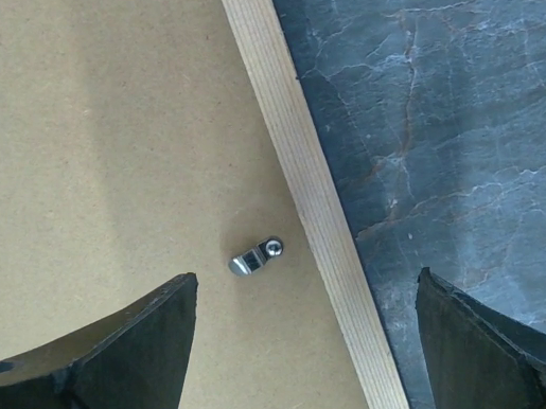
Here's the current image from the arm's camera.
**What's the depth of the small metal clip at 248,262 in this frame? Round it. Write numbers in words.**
seven inches

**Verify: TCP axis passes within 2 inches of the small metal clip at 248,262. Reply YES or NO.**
YES

